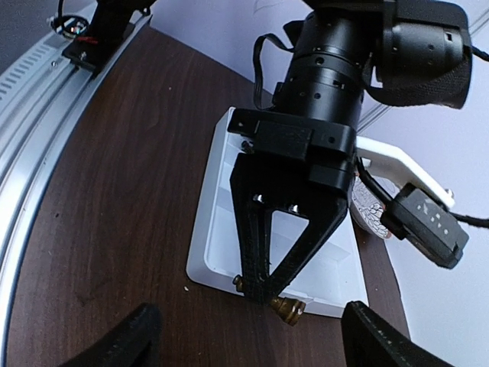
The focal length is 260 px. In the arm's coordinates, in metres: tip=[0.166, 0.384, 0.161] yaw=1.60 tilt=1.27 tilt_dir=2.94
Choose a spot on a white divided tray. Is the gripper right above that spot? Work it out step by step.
White divided tray: at (330, 282)
Where the gripper would land: (146, 346)
Error right in the image ~ 0.263 m
Error up in the image ~ 0.122 m
Image right, in the arm's axes = (cos(yaw), sin(yaw)) = (cos(1.60), sin(1.60)) = (-0.029, 1.000)
Image up, in the arm's axes = (-sin(yaw), cos(yaw)) = (-1.000, -0.029)
Move = error right * image right + error up * image up = 0.263 * (-0.029, 1.000) + 0.122 * (-1.000, -0.029) = (-0.130, 0.259) m
Target = tip + move = (0.166, 0.384) + (-0.130, 0.259) = (0.036, 0.643) m
Length of the move = sqrt((-0.130)**2 + 0.259**2) = 0.290 m
Lined up (within 0.02 m)? 0.290 >= 0.02, so no
